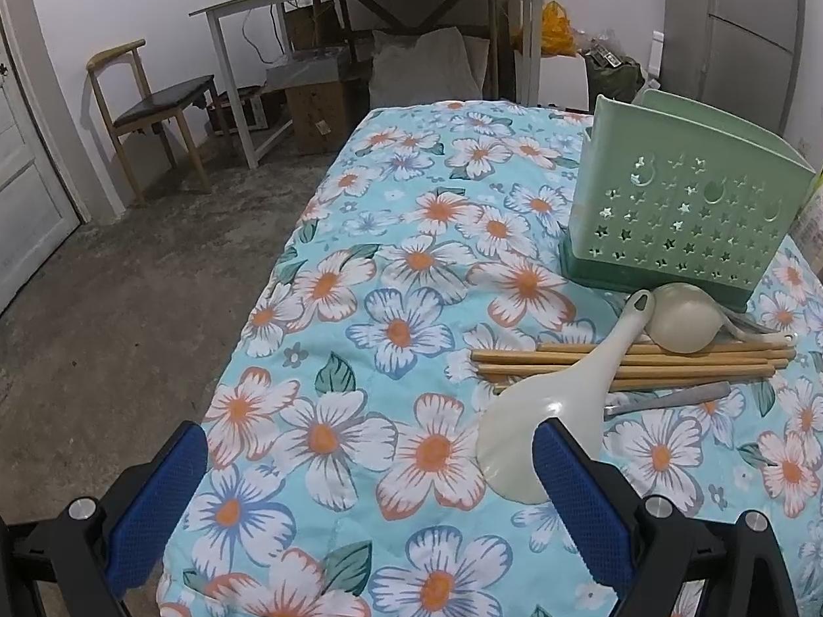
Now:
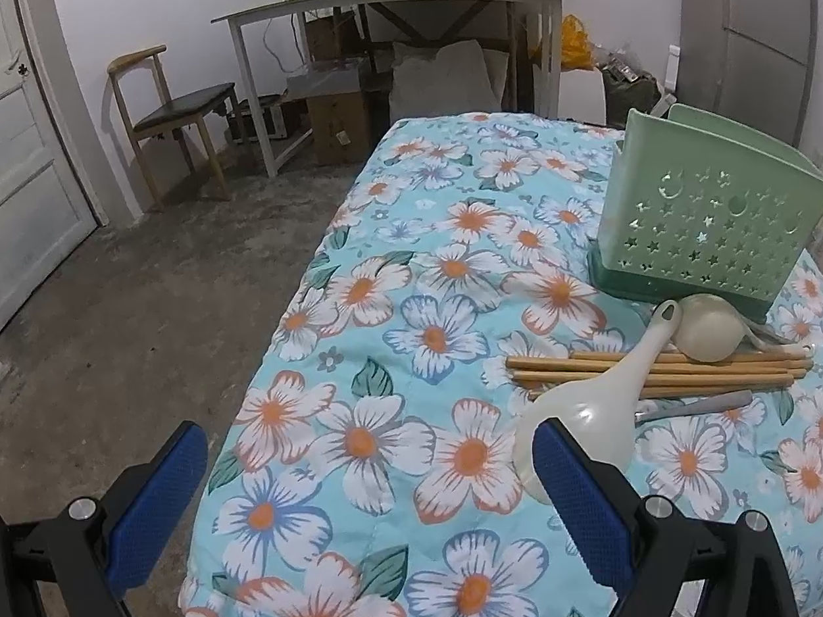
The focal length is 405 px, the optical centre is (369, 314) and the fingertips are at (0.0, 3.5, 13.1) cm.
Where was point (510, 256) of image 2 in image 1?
[477, 246]
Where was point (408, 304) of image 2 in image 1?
[372, 298]
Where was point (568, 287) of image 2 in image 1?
[535, 278]
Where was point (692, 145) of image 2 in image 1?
[665, 131]
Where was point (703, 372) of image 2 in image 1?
[678, 364]
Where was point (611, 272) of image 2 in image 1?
[582, 261]
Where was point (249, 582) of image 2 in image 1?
[217, 578]
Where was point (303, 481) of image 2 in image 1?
[268, 478]
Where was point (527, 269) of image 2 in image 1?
[494, 260]
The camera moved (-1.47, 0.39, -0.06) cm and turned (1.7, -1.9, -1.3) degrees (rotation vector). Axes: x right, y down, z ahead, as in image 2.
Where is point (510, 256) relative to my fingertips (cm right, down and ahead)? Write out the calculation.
Same point in image 1: (477, 246)
Lens distortion: too large to triangulate
Depth by eye ≈ 28.2 cm
Right of the camera ≈ 10.4 cm
Down from the camera ≈ -4.2 cm
From the fingertips = (right, down, depth) − fingertips = (10.4, -4.2, 28.2) − (0.0, 3.5, 13.1) = (10.4, -7.7, 15.1) cm
Between the fingers? no
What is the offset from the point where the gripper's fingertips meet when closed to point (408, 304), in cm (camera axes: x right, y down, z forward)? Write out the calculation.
Same point in image 1: (372, 298)
Lens distortion: small
Corrected for the turn = (372, 298) rotated by (-1.7, 1.9, 1.3) degrees = (386, 310)
Disparity in x = 386 − 408 = -22 px
Pixels from centre = 386 − 369 = 17 px
Depth = (focal length × move right − pixels from centre × move ahead) / disparity = (405 × (-1.47) − 17 × (-0.06)) / (-22) = (-595.35 − (-1.02)) / (-22) = -594.33 / (-22) = 27.0 cm
Right of the camera = (x − centre x) × depth / focal length = (408 − 369) × 27.0 / 405 = 2.6 cm
Down from the camera = (y − centre y) × depth / focal length = (304 − 314) × 27.0 / 405 = -0.7 cm
From the fingertips = (right, down, depth) − fingertips = (2.6, -0.7, 27.0) − (0.0, 3.5, 13.1) = (2.6, -4.2, 13.9) cm
Between the fingers? no
